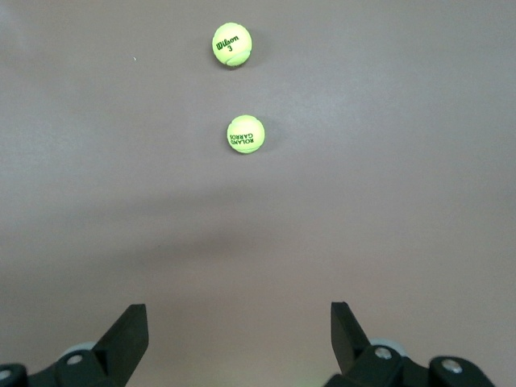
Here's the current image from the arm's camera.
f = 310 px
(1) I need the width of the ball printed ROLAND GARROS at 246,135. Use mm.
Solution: About 67 mm.
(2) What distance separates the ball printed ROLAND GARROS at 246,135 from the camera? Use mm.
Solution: That's 544 mm.
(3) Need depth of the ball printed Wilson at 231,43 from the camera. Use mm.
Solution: Estimated at 518 mm.
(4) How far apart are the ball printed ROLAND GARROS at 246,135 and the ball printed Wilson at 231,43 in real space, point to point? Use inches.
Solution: Looks like 6.0 in.
